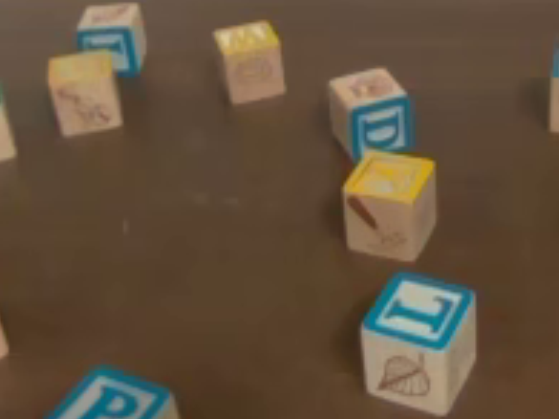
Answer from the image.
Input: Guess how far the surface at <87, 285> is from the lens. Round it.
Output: About 16 inches.
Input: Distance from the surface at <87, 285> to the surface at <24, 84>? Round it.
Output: About 8 inches.
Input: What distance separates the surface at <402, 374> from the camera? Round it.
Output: About 12 inches.
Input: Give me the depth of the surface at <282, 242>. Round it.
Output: About 16 inches.
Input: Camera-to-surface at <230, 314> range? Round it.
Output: About 15 inches.
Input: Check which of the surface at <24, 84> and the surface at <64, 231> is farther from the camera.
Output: The surface at <24, 84>.
